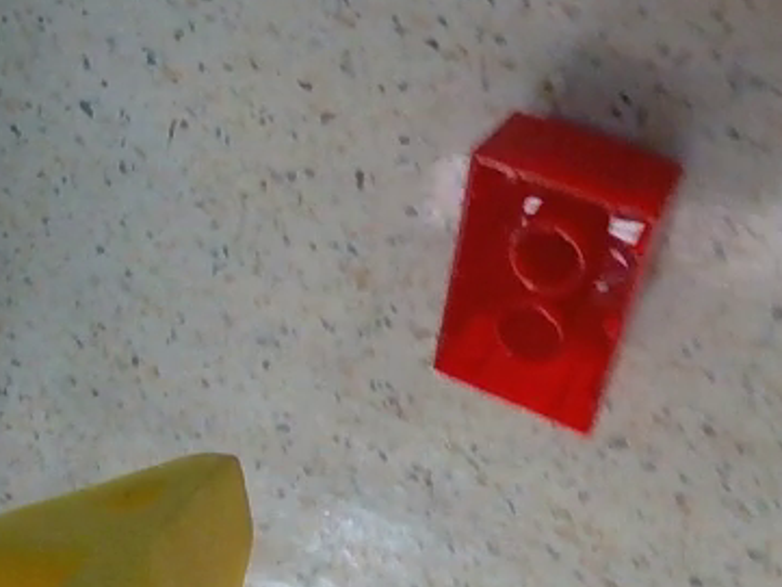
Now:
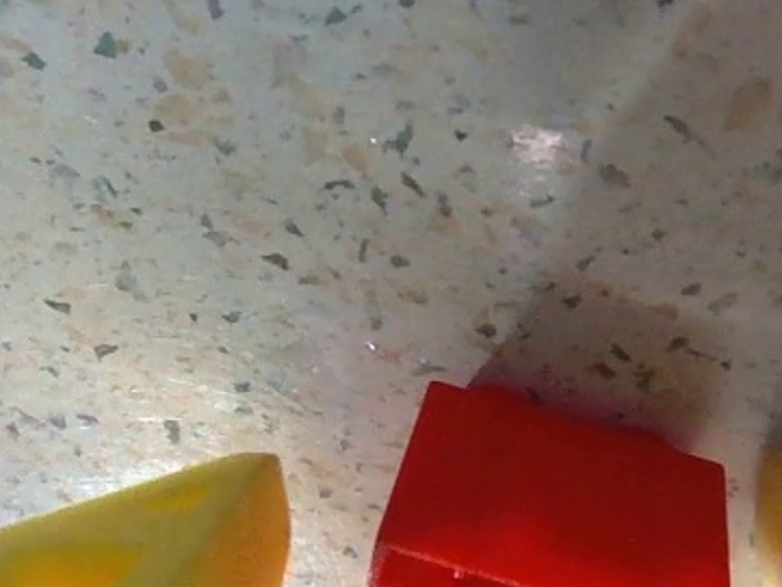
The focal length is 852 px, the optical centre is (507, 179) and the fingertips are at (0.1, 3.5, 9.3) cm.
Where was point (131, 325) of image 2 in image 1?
[345, 98]
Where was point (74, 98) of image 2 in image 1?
out of view
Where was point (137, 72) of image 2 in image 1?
out of view
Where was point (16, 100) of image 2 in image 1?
out of view
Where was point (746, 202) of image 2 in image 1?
out of view
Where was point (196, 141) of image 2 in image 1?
out of view
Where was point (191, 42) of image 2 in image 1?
out of view
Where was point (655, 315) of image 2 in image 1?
[643, 69]
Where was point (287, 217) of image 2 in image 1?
[439, 13]
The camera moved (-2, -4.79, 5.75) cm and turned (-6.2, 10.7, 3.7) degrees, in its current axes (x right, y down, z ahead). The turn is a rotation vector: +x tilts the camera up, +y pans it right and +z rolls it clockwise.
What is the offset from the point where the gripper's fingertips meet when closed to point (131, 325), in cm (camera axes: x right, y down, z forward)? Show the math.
In image 1: (345, 98)
Lens distortion: small
Corrected for the turn = (345, 98) rotated by (6.2, -10.7, -3.7) degrees = (159, 13)
Disparity in y = 13 - 325 = -312 px
Pixels from centre = 13 - 179 = -166 px
Depth = (focal length * move down - pixels from centre * move ahead) / disparity = (852 * (-4.79) - (-166) * 5.75) / (-312) = (-4081.08 - (-954.5)) / (-312) = -3126.58 / (-312) = 10.0 cm
Right of the camera = (x - centre x) * depth / focal length = (131 - 507) * 10.0 / 852 = -4.4 cm
Down from the camera = (y - centre y) * depth / focal length = (325 - 179) * 10.0 / 852 = 1.7 cm
From the fingertips = (right, down, depth) - fingertips = (-4.4, 1.7, 10.0) - (0.1, 3.5, 9.3) = (-4.5, -1.8, 0.7) cm
If I closed now, would that point be between the fingertips? maybe
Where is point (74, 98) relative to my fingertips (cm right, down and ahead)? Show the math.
In image 1: out of view, so can't triangulate
Depth by eye ≈ 8.3 cm
Right of the camera = (x - centre x) * depth / focal length = (74 - 507) * 8.3 / 852 = -4.2 cm
Down from the camera = (y - centre y) * depth / focal length = (98 - 179) * 8.3 / 852 = -0.8 cm
From the fingertips = (right, down, depth) - fingertips = (-4.2, -0.8, 8.3) - (0.1, 3.5, 9.3) = (-4.3, -4.3, -1.0) cm
If I closed now, would that point be between the fingertips? no
